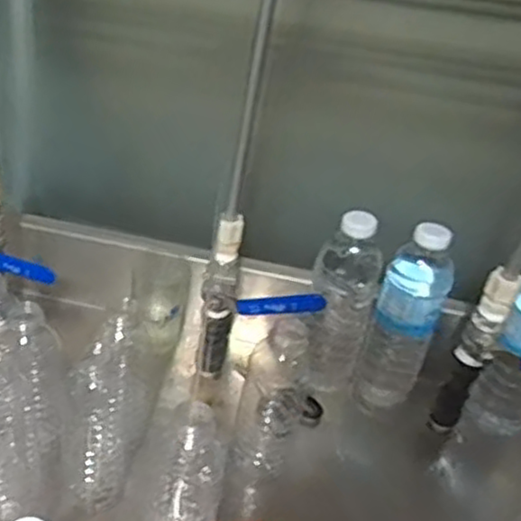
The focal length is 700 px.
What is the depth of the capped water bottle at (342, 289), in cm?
72.2
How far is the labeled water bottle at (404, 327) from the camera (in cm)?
70.6
